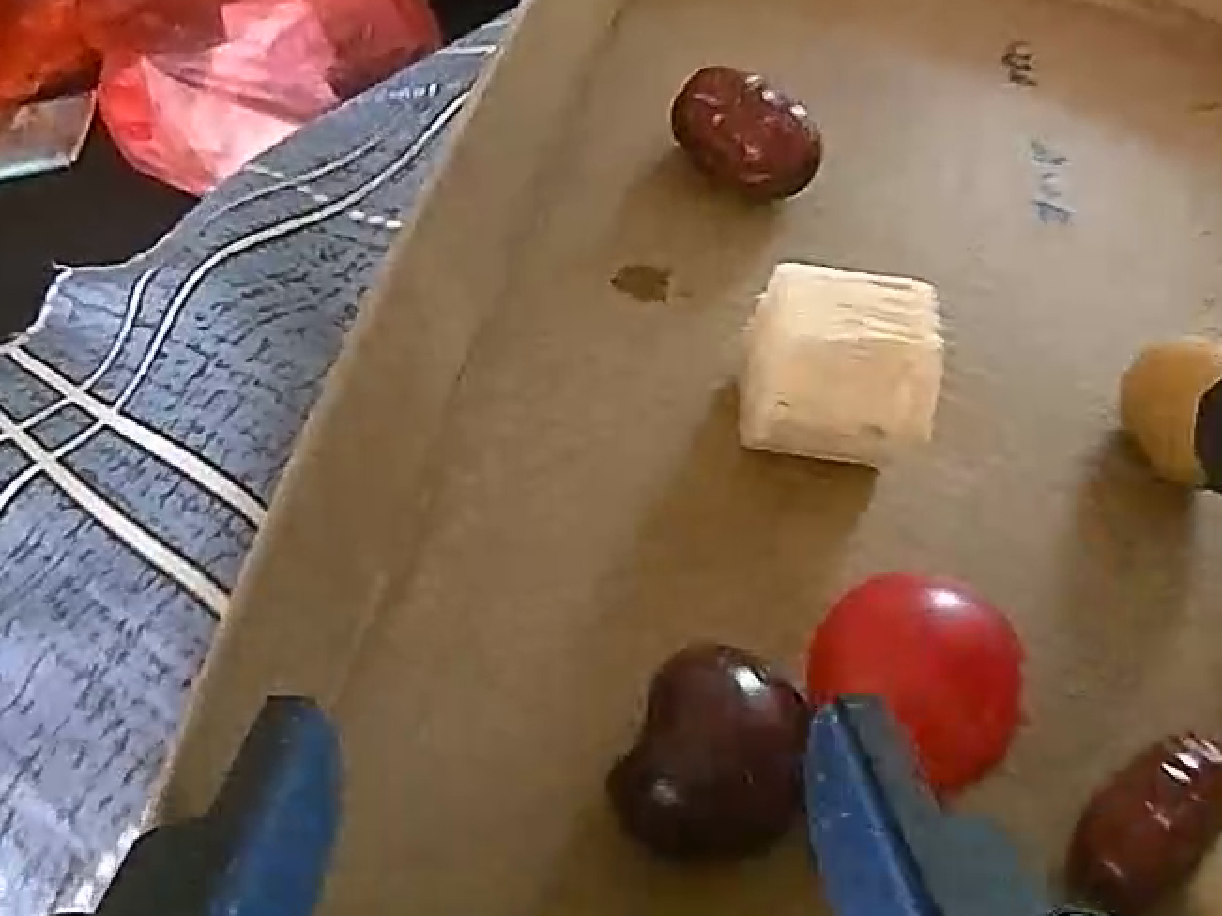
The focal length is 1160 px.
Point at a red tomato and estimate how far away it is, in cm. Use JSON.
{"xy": [933, 652], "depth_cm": 14.5}
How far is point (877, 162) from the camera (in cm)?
23.7
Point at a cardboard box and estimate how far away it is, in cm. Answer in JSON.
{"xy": [517, 500], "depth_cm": 18.4}
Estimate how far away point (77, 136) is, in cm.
74.6
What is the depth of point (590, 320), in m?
0.206
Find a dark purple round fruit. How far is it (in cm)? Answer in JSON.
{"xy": [704, 779], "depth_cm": 14.1}
